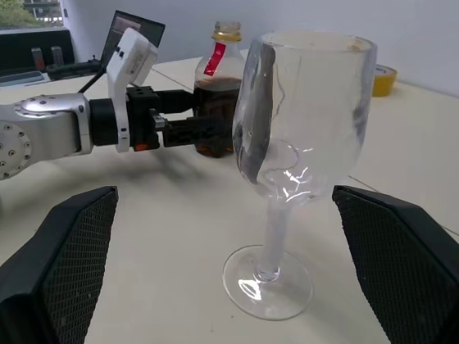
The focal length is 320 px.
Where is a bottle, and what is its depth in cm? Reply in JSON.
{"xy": [219, 71], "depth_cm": 35.1}
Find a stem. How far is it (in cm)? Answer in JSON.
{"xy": [268, 269], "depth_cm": 24.6}
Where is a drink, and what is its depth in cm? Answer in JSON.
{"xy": [215, 95], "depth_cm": 35.1}
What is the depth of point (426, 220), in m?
0.071
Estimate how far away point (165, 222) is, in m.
0.300
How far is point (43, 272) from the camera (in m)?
0.058
